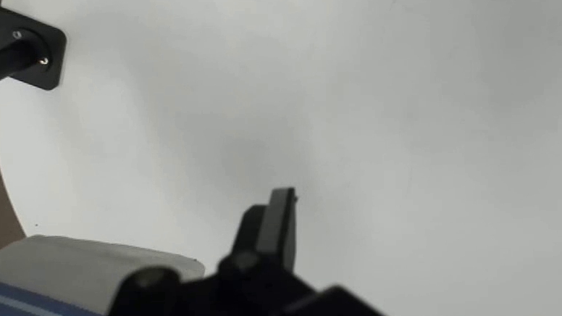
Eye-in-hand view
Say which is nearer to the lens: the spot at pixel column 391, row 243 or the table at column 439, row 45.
the table at column 439, row 45
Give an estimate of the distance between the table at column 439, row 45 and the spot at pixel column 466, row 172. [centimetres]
15.8 centimetres
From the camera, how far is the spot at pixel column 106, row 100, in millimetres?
676 millimetres
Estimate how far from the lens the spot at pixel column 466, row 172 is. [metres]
0.621 metres
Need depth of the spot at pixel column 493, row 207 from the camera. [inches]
24.8 inches
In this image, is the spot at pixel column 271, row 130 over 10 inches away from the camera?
yes
